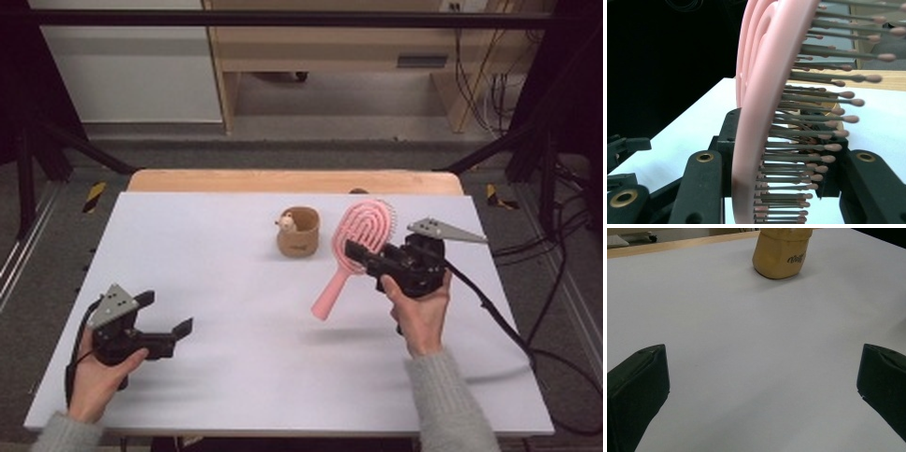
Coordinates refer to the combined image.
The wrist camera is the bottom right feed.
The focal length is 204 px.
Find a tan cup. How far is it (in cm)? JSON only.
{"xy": [781, 252], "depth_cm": 29.1}
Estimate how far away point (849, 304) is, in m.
0.292
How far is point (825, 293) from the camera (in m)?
0.306
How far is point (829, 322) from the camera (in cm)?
25.5
